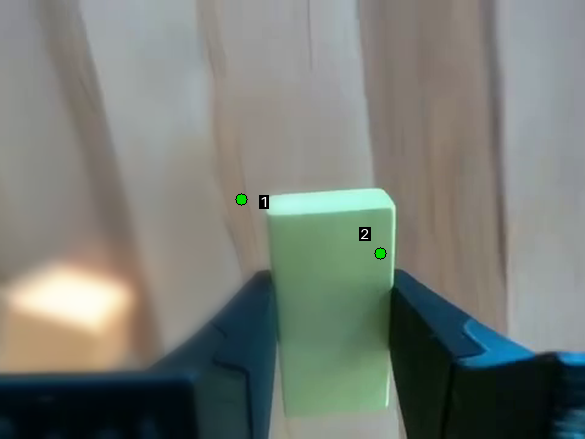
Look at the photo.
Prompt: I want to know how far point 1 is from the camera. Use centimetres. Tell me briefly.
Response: Point 1 sits about 14.2 centimetres away.

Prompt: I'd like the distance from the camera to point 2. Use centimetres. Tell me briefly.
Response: 9.1 centimetres or so.

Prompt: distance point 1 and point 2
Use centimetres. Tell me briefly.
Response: 6.6 centimetres or so.

